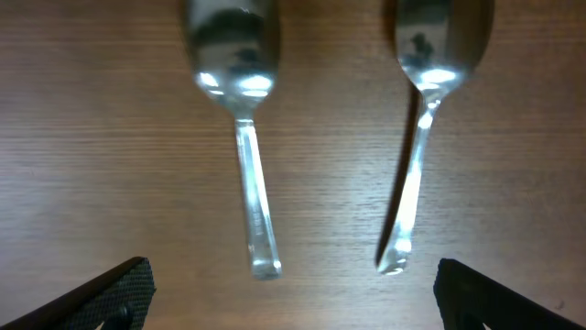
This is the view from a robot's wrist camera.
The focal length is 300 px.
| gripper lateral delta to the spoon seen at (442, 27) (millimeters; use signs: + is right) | 68 |
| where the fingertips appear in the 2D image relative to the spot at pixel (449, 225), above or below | below |
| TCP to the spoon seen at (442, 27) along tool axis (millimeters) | 74 |
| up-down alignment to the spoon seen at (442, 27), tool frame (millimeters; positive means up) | 72 |
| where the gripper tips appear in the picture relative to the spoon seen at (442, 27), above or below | below |
